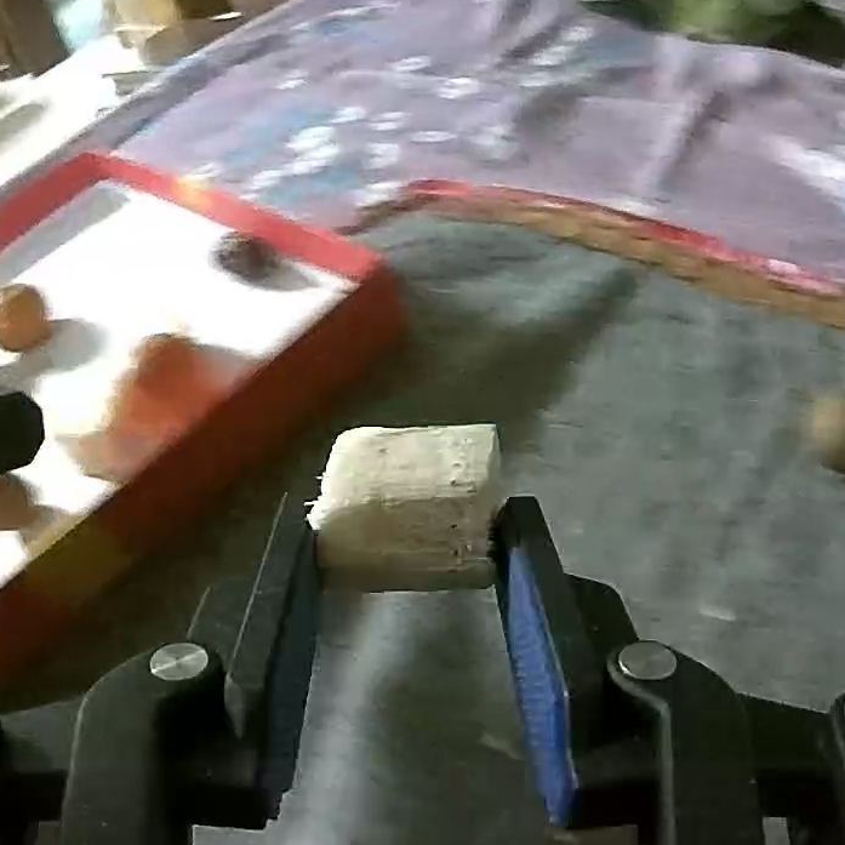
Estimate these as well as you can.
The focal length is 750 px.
If a portrait-mode effect kept the foreground crisp and blurred the background, which of the pale cut block located at <405, 506> or the small brown round fruit located at <837, 418> would end up blurrier?
a: the pale cut block
b: the small brown round fruit
b
Moving straight from the camera at a steady speed, which of the pale cut block located at <405, 506> or the small brown round fruit located at <837, 418> would be reached later?
a: the small brown round fruit
b: the pale cut block
a
Is this statement false or true: the pale cut block located at <405, 506> is not to the right of the small brown round fruit located at <837, 418>?
a: false
b: true
b
If the small brown round fruit located at <837, 418> and the pale cut block located at <405, 506> swapped places, which one would move rightward in the picture, the small brown round fruit located at <837, 418> or the pale cut block located at <405, 506>?
a: the small brown round fruit
b: the pale cut block
b
